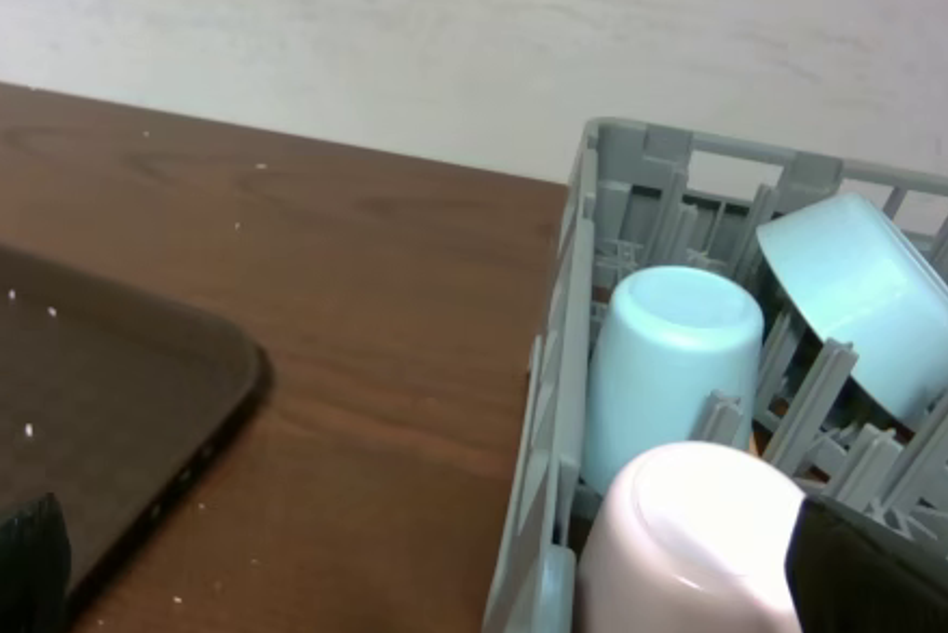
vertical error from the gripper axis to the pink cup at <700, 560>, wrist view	58 mm down
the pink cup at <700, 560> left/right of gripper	right
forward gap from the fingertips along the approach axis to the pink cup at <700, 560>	57 mm
